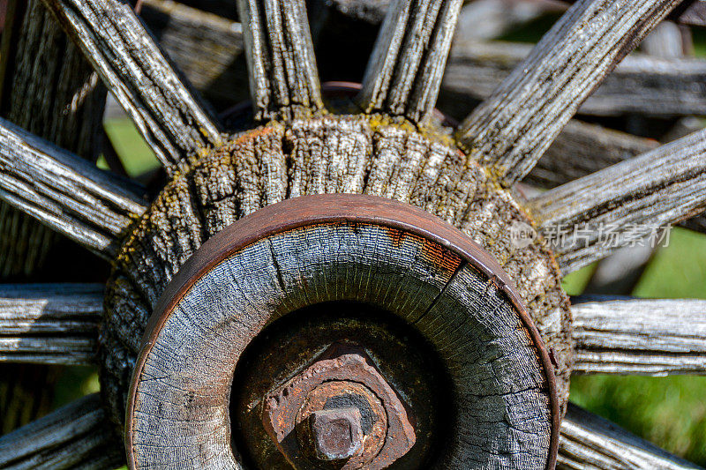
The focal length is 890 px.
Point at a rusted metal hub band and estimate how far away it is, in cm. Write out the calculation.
Pixel: (341, 272)
Edges: (147, 329), (536, 329)
Size in pixels = 536 - 147 = 389 px
Physical size ~ 16.4 cm
Depth = focal length * physical size / size in pixels = 890 * 16.4 / 389 = 37.5 cm
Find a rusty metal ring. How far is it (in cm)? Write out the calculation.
Pixel: (334, 215)
Edges: (182, 268), (510, 282)
Size in pixels = sqrt((510 - 182)**2 + (282 - 268)**2) = 328 px
Physical size ~ 13.7 cm
Depth = focal length * physical size / size in pixels = 890 * 13.7 / 328 = 37.2 cm
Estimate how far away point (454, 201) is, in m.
0.419
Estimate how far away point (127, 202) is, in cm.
43.4
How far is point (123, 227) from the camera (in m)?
0.435
